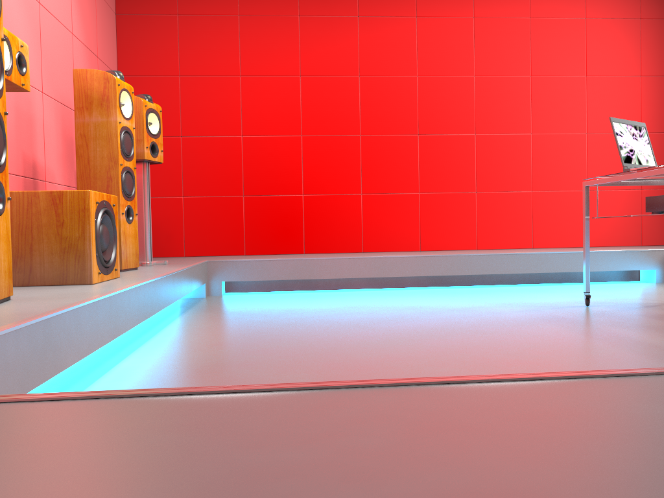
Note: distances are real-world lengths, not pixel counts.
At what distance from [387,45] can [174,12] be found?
70.5 inches

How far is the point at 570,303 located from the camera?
3236 mm

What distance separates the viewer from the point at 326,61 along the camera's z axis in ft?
15.9

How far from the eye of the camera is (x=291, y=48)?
15.8ft

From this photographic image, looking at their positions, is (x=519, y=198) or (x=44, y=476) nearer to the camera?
(x=44, y=476)

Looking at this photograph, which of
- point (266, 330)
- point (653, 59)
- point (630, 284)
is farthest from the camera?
point (653, 59)

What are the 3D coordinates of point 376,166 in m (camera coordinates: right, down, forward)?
(0.38, -0.70, 4.91)

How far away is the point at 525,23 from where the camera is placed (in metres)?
4.98

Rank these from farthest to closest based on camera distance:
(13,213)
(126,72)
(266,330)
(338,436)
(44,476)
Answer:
1. (126,72)
2. (266,330)
3. (13,213)
4. (338,436)
5. (44,476)

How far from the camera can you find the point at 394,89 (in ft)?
16.1

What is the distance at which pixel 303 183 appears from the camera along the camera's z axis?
4860 mm

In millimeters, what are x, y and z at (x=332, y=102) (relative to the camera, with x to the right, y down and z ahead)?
(3, -1236, 4861)

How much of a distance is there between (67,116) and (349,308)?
213 centimetres

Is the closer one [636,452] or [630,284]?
[636,452]

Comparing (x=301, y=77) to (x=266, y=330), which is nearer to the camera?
(x=266, y=330)

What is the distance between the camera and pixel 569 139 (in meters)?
5.03

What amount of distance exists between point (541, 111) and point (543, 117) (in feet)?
0.16

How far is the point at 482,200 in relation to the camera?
4988 mm

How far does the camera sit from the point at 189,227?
480 cm

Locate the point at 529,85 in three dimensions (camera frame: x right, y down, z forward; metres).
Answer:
(1.71, -1.42, 4.99)

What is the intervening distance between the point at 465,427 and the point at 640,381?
275 millimetres

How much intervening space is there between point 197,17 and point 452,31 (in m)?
2.16

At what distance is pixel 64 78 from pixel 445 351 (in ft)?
9.63
